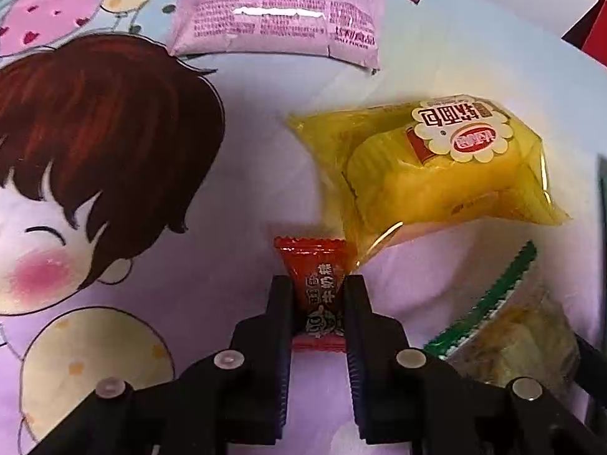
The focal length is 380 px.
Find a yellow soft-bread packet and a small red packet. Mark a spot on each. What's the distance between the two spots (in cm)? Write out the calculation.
Yellow soft-bread packet: at (409, 169), depth ~ 12.6 cm
Small red packet: at (316, 265), depth ~ 12.4 cm
Difference in the image plane ~ 4.5 cm
Depth difference = 12.6 - 12.4 = 0.2 cm
Total distance = sqrt(difference in the image plane**2 + depth difference**2) = sqrt(4.5**2 + 0.2**2) = 4.5 cm
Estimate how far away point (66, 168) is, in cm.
13.4
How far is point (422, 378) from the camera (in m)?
0.07
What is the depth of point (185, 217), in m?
0.14
